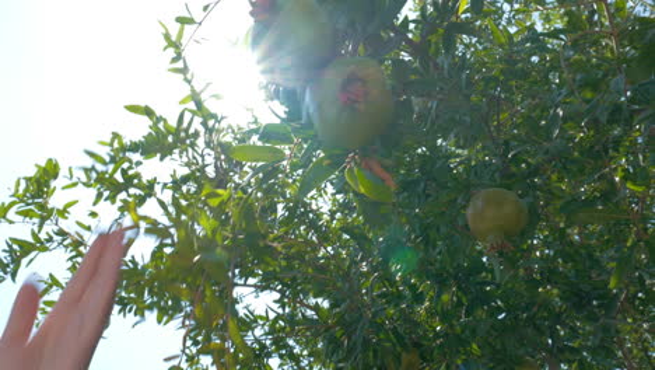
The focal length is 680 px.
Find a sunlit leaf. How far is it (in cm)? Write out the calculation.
Position in the image: (256, 153)
Edges: (228, 153), (286, 154)
Size in pixels = sqrt((286 - 228)^2 + (154 - 153)^2) = 58 px
Physical size: about 5.7 cm
Distance = focal length * physical size / size in pixels = 680 * 5.7 / 58 = 66.8 cm
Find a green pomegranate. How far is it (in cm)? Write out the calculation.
Position in the image: (350, 103)
Edges: (336, 146), (364, 58)
Size in pixels = sqrt((364 - 336)^2 + (146 - 58)^2) = 92 px
Physical size: about 8.4 cm
Distance = focal length * physical size / size in pixels = 680 * 8.4 / 92 = 62.1 cm
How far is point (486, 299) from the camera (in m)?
0.991
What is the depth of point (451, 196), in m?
0.820
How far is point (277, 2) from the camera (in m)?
0.637
